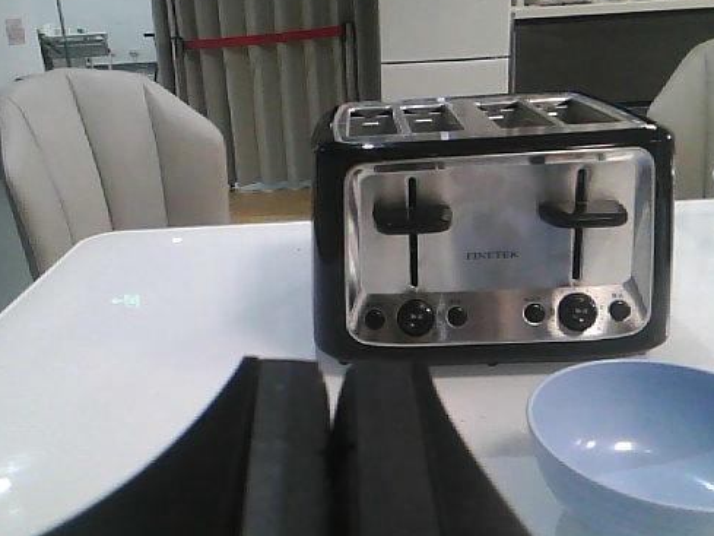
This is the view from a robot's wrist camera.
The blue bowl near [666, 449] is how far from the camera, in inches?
Roughly 16 inches.
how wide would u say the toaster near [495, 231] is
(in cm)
Roughly 25 centimeters.
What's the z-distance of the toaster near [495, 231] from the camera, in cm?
Roughly 50 centimeters.
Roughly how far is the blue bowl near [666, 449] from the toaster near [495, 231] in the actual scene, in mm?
Roughly 174 millimeters.
